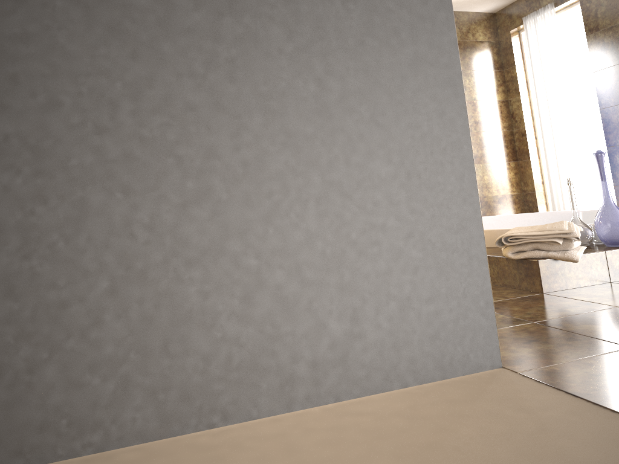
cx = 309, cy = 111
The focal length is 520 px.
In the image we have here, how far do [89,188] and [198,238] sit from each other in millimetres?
230

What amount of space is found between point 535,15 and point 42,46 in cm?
550

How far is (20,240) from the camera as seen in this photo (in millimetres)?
944

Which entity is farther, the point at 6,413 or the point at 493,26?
the point at 493,26

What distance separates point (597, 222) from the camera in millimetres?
2239

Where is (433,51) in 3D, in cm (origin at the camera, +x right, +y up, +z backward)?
(31, 15, -130)

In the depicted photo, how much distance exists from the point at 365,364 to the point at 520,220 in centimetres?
334

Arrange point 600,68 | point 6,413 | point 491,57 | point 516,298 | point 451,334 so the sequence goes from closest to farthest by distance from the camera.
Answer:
point 6,413 < point 451,334 < point 516,298 < point 600,68 < point 491,57

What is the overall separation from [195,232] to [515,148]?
5.56 metres

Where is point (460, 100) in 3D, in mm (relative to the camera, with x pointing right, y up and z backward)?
(375, 28, -1295)

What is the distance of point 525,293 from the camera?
2.01m

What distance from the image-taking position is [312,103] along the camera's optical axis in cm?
117

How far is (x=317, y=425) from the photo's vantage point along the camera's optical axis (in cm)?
96

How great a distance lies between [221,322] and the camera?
1.02m

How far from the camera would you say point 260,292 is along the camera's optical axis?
1.06 m

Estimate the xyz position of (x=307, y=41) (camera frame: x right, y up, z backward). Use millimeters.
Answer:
(-5, 162, -1198)

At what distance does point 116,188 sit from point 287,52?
460mm

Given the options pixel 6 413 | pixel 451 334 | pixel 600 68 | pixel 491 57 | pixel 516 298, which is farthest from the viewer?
pixel 491 57

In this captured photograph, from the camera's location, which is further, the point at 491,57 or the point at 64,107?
the point at 491,57

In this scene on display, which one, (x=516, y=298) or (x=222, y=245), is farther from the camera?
(x=516, y=298)

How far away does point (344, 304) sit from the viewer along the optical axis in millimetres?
1104

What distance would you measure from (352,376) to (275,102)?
59cm

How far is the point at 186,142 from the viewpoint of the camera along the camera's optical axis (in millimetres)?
1069
